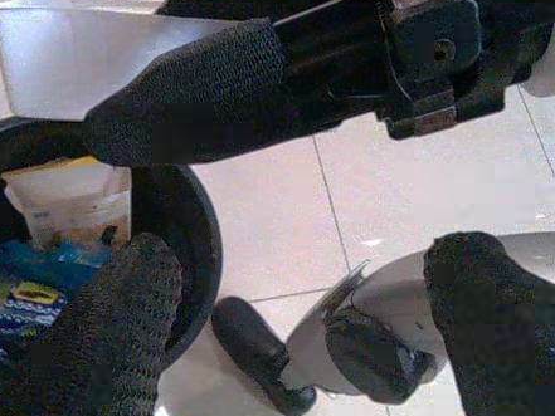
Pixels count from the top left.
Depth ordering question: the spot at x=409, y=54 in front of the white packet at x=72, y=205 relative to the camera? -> Yes
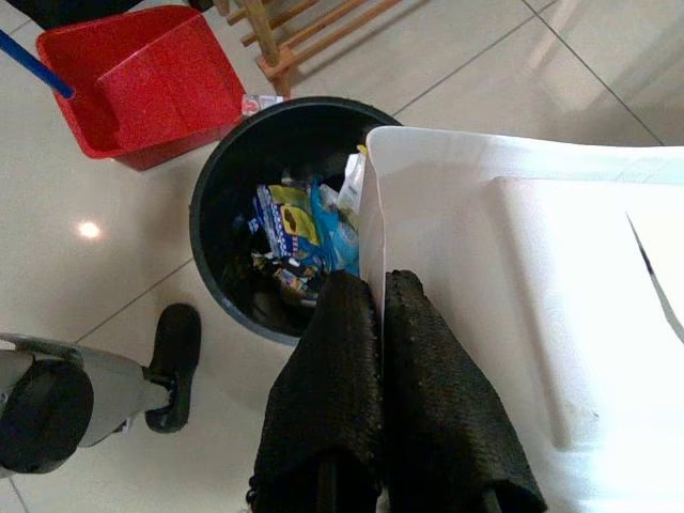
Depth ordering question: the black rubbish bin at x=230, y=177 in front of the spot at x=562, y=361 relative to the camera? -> No
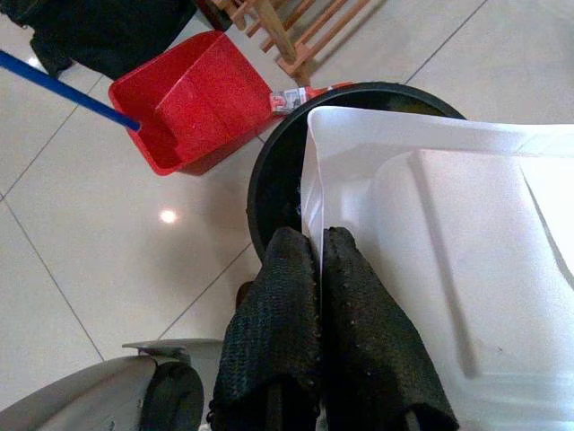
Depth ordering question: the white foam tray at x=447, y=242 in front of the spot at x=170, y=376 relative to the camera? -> Yes
